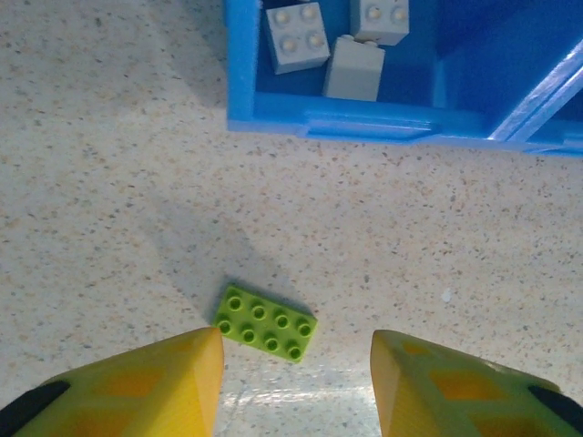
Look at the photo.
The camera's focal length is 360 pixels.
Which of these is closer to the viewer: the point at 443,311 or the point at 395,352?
the point at 395,352
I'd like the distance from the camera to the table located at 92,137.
21.2 cm
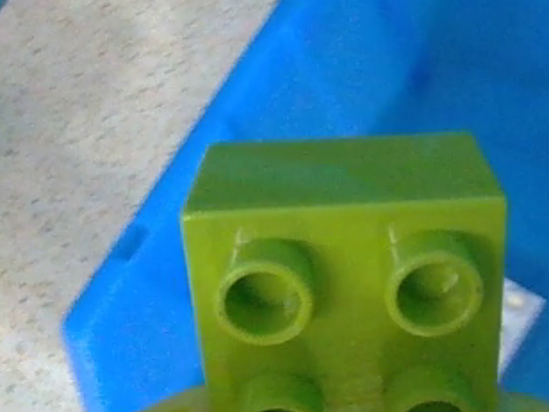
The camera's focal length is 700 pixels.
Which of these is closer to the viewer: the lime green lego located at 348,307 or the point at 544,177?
the lime green lego located at 348,307
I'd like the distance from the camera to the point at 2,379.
35.0 cm
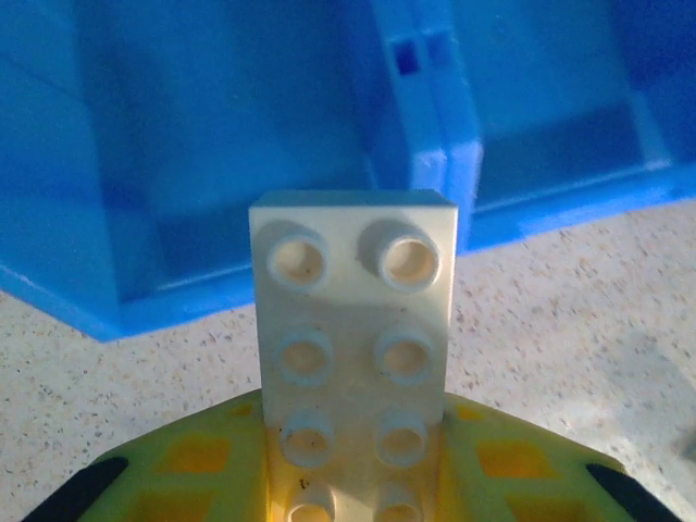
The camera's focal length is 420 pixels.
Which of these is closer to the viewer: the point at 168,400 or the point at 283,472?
the point at 283,472
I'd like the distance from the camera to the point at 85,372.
24.2 cm
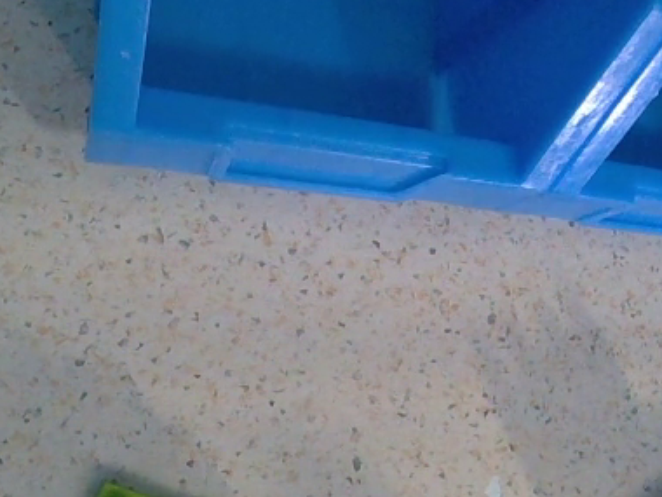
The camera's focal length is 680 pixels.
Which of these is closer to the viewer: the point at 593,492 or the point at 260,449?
the point at 260,449
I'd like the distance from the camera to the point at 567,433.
29.5 cm
